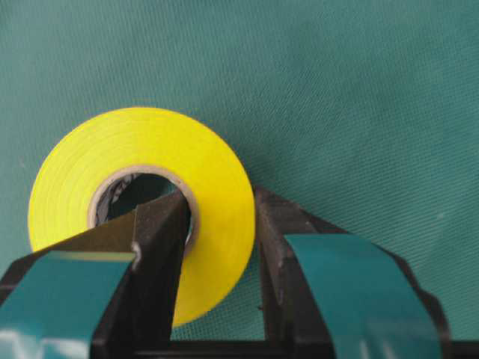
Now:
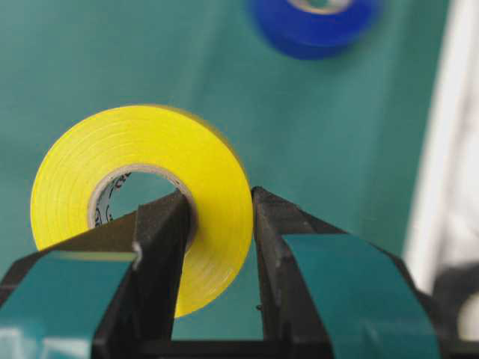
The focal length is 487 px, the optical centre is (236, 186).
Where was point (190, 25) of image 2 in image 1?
out of view
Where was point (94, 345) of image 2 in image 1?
on the gripper
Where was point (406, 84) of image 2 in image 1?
out of view
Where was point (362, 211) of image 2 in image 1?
out of view
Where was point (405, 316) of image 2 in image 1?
on the gripper
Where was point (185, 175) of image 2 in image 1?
moved
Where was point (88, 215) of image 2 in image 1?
moved
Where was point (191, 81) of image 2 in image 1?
out of view
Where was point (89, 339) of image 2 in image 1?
on the gripper
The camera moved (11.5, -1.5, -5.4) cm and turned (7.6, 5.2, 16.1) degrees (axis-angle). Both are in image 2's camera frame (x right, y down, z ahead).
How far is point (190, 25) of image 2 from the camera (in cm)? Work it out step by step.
Same point in image 1: out of view, so can't triangulate
Depth ≈ 27.5 cm
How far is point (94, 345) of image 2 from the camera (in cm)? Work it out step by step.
Same point in image 1: it moves with the camera, so can't triangulate
Depth ≈ 7.7 cm
